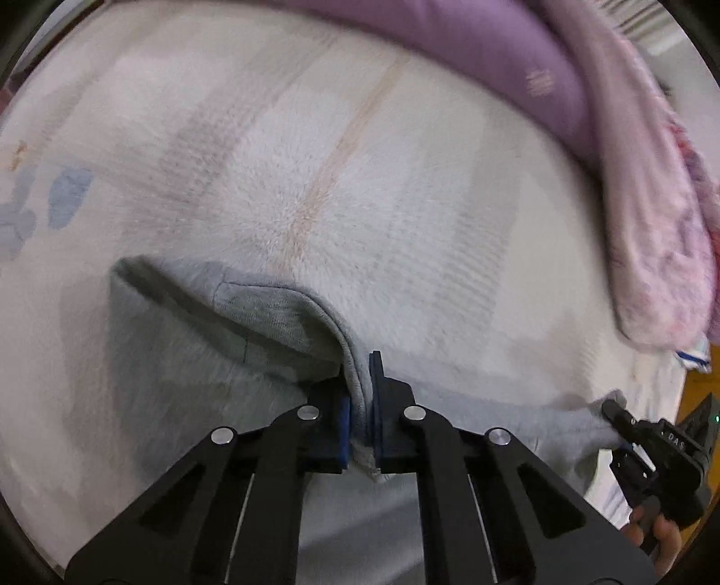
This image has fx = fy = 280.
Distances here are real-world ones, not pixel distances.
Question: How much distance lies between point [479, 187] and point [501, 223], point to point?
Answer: around 3.3 cm

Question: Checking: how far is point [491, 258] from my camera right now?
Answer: around 17.8 cm

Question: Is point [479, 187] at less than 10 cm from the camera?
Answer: no

